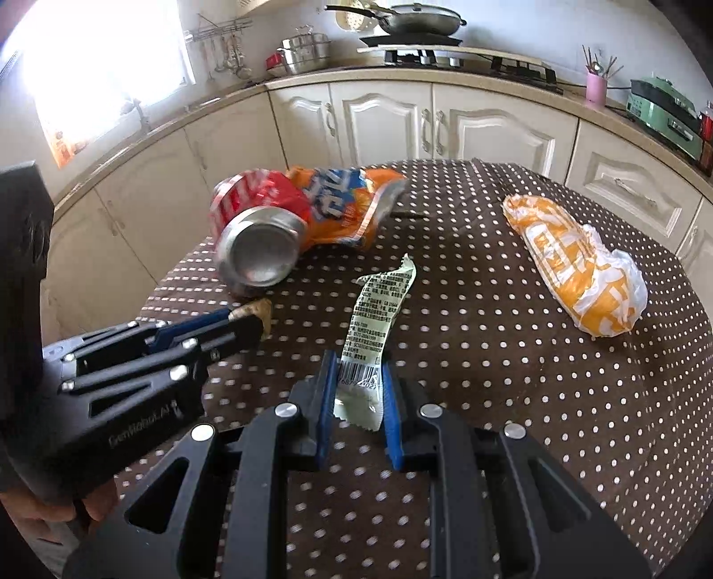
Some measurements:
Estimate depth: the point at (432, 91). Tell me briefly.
Somewhere near 596 millimeters.
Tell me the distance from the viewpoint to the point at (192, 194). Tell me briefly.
Approximately 969 millimeters.
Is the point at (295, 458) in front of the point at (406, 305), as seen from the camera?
yes
